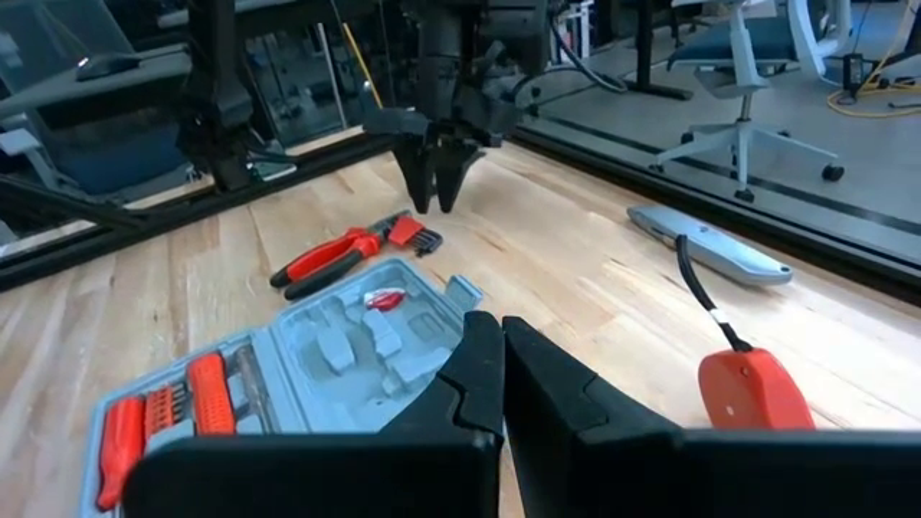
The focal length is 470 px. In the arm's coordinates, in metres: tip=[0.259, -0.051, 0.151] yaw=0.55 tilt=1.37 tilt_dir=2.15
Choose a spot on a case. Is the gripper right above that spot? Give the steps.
Case: at (288, 359)
Where the gripper would land: below the picture
Gap right in the picture ≈ -0.167 m
Gap up in the picture ≈ 0.171 m
Picture right, in the arm's axes = (cos(yaw), sin(yaw)) = (cos(0.55), sin(0.55)) = (0.853, 0.523)
Picture up, in the arm's axes = (-sin(yaw), cos(yaw)) = (-0.523, 0.853)
Move = gap right * picture right + gap up * picture up = -0.167 * (0.853, 0.523) + 0.171 * (-0.523, 0.853) = (-0.232, 0.059) m
Target = tip + move = (0.259, -0.051) + (-0.232, 0.059) = (0.027, 0.008) m
Distance to move = sqrt((-0.232)^2 + 0.059^2) = 0.239 m
Lined up (within 0.02 m)? 0.239 >= 0.02, so no
